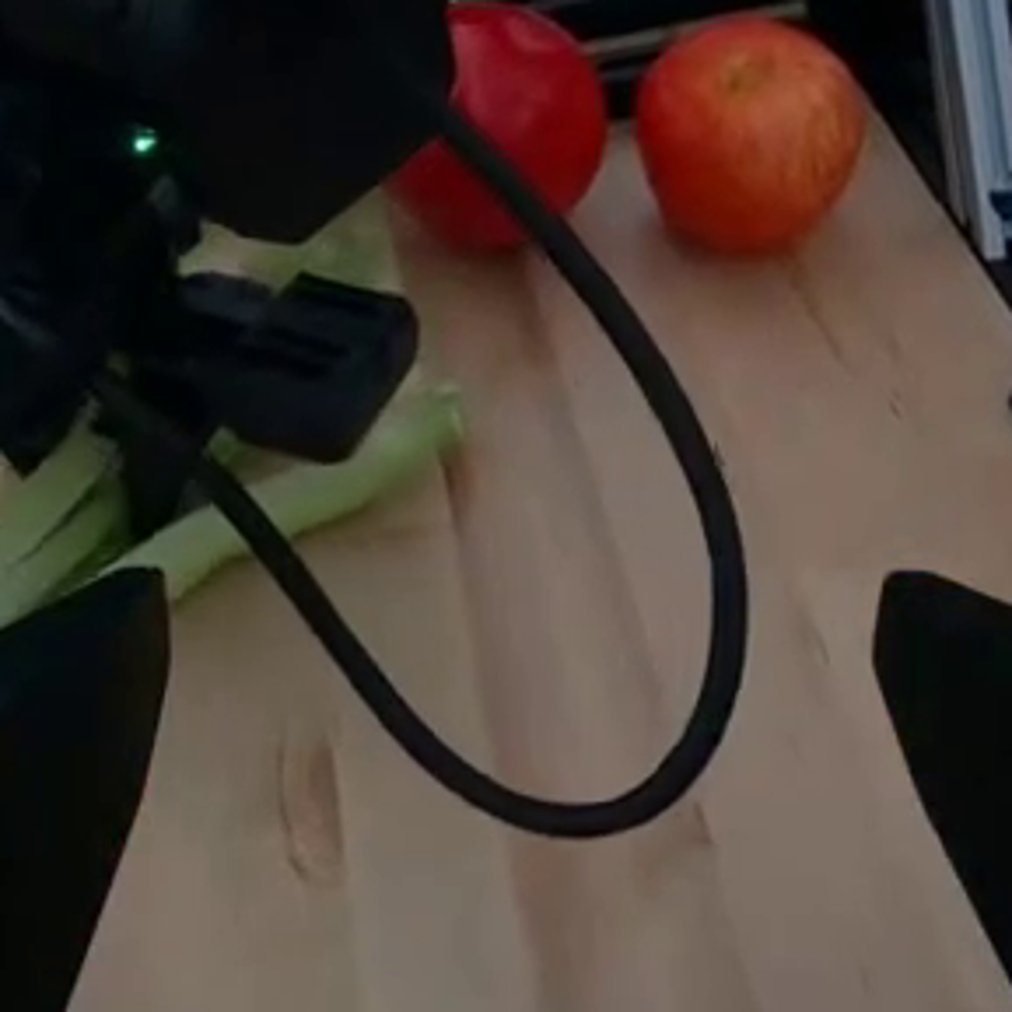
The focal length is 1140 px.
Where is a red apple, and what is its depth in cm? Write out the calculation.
Position in the image: (751, 96)
Edges: (752, 19), (752, 253)
Size in pixels = 253 - 19 = 234 px
Physical size: about 7.6 cm
Depth = focal length * physical size / size in pixels = 1140 * 7.6 / 234 = 37.0 cm
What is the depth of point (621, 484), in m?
0.353
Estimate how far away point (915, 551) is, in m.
0.329
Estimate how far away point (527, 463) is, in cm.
36.1
